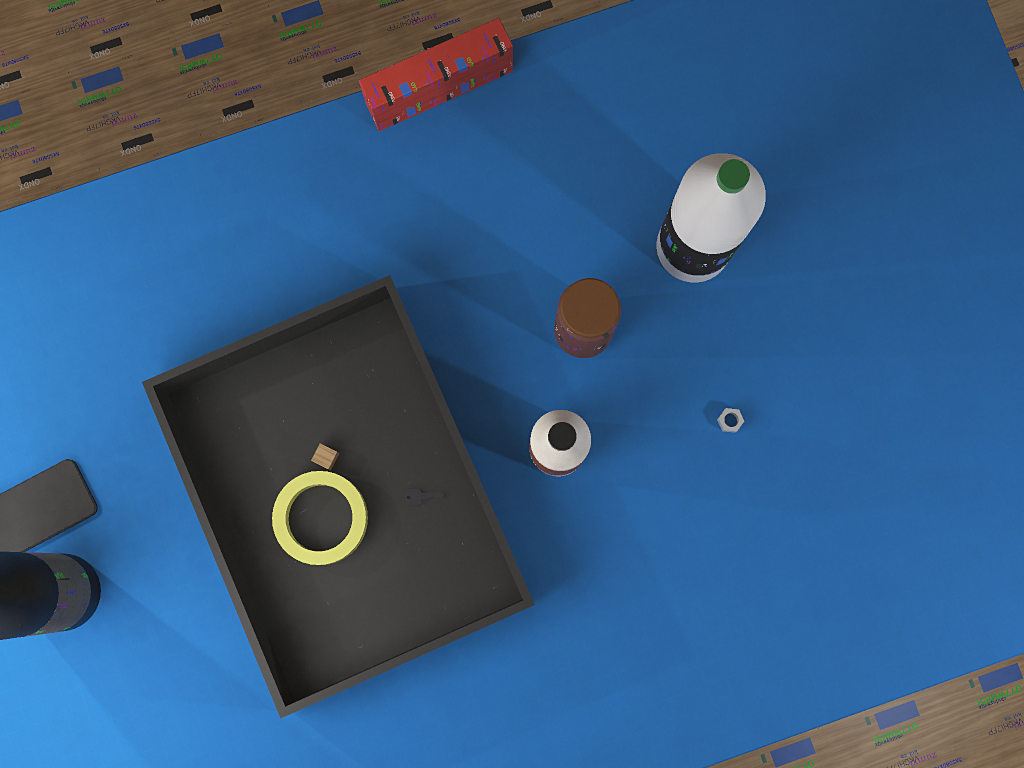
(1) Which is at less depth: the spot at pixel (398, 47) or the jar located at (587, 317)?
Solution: jar located at (587, 317)
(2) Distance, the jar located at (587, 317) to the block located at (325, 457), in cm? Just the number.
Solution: 35
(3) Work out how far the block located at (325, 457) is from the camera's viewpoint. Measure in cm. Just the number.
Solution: 165
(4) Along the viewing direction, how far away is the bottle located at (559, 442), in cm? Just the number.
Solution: 152
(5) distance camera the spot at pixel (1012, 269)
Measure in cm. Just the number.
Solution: 170
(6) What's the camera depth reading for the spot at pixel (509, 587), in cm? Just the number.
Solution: 165
